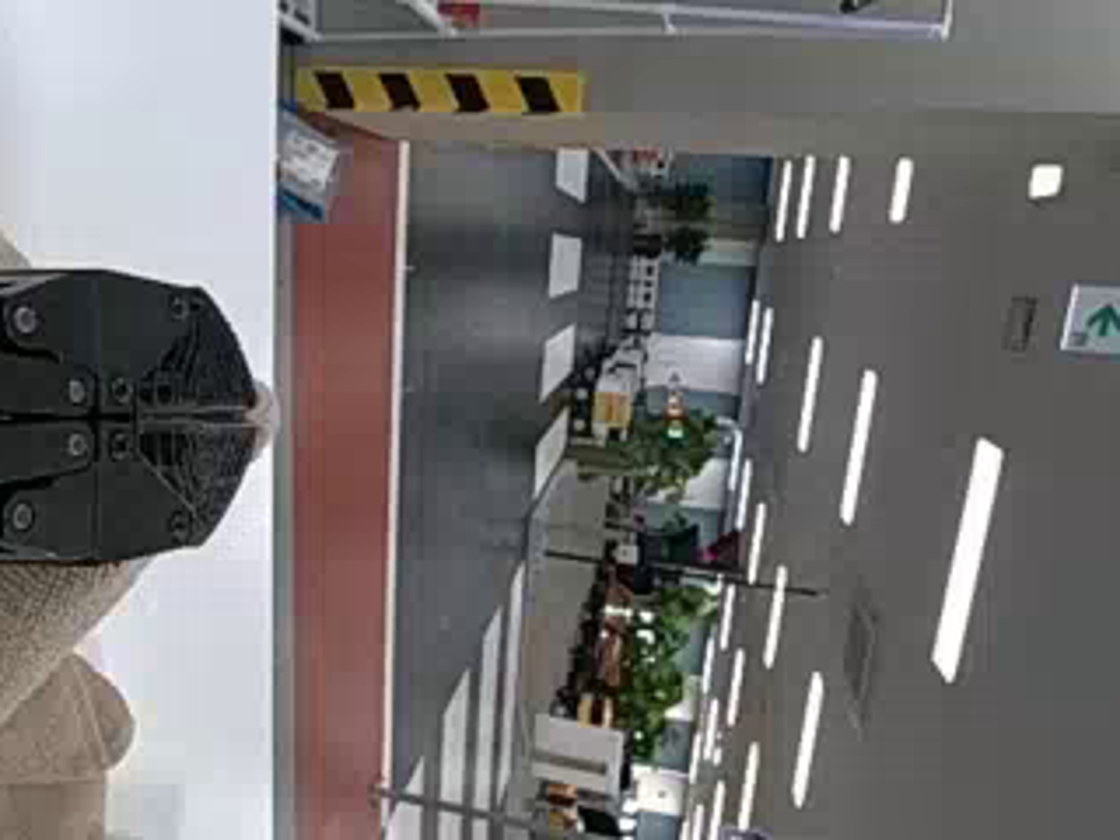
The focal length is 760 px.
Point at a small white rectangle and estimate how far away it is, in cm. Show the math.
Position in the image: (1107, 306)
Opposite edges: (1102, 355), (1106, 288)
Apparent size = √((1106 - 1102)² + (355 - 288)²) = 67 px
Actual size ≈ 22.5 cm
Depth = focal length · actual size / apparent size = 760 · 22.5 / 67 = 255.2 cm
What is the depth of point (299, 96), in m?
2.084
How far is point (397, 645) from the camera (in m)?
3.596
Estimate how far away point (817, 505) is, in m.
7.419
